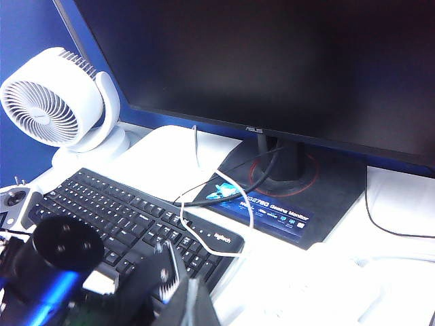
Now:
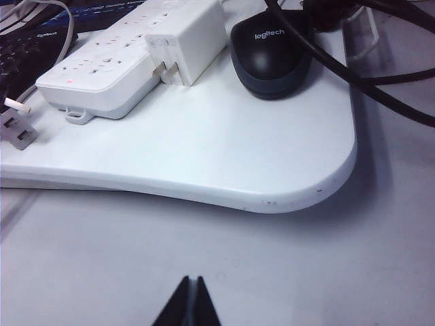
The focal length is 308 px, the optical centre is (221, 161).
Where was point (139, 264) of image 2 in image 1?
out of view
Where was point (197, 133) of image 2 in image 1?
out of view
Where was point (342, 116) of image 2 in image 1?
out of view
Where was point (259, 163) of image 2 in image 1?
out of view
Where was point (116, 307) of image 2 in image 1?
out of view
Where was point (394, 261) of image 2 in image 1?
out of view
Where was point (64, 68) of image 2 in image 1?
out of view
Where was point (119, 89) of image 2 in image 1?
out of view
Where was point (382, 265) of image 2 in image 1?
out of view
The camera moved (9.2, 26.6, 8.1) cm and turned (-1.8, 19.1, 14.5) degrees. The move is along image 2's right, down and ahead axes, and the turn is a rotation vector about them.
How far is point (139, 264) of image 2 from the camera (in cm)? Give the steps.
In image 1: out of view, so can't triangulate
Estimated depth ~ 20.9 cm
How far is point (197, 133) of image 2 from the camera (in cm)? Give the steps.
In image 1: out of view, so can't triangulate
Estimated depth ~ 21.1 cm
